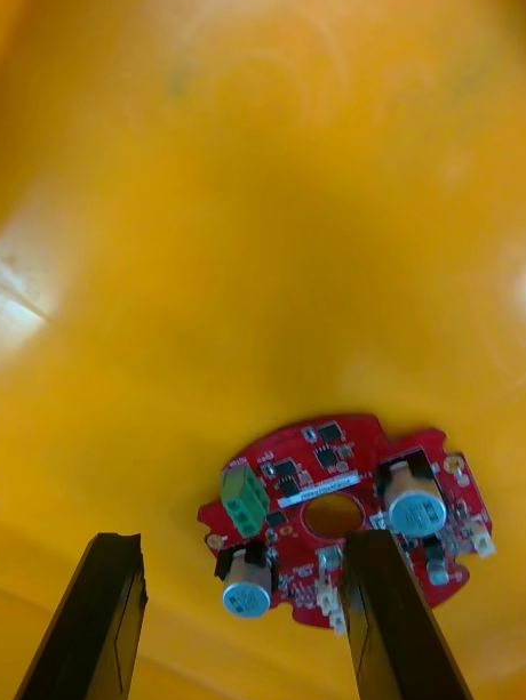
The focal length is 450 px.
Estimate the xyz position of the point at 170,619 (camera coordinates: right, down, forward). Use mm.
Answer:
(-41, 119, 198)

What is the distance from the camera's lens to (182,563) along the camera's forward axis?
17.7cm

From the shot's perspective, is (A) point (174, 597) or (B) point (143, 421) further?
(A) point (174, 597)

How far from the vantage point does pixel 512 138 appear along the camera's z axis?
0.10 meters

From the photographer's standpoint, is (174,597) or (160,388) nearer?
(160,388)

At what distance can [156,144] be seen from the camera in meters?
0.10

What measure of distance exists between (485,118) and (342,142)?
0.101ft

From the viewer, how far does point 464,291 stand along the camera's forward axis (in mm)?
117

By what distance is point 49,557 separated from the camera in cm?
17.7

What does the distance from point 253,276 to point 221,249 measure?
1.1 cm

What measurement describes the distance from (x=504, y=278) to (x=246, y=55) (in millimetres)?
82

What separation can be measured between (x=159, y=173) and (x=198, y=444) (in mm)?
83

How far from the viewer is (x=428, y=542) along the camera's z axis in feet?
0.48

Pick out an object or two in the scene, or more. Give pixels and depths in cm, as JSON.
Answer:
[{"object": "board", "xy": [329, 501], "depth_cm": 15.2}]

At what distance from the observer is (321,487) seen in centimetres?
14.6

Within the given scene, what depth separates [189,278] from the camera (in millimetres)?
116

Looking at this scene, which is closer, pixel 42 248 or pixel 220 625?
pixel 42 248

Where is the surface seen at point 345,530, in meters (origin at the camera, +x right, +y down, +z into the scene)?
(0.029, 0.062, 0.157)
